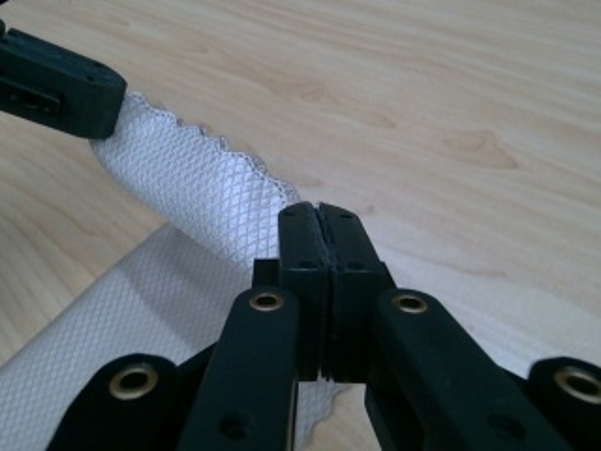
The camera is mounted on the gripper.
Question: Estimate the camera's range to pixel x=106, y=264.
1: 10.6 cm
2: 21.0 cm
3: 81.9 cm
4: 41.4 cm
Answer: 2

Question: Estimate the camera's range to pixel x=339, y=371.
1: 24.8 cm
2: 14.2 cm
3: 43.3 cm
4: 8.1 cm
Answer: 4

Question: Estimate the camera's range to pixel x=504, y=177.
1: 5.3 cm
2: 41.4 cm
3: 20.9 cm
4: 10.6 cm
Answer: 3

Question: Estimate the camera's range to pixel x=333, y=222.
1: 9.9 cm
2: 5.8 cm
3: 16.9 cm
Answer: 1

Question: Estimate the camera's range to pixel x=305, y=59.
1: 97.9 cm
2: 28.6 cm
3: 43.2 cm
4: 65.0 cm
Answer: 2

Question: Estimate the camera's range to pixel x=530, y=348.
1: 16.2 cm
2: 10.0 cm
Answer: 1

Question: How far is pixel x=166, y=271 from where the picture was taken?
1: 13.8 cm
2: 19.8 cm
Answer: 2

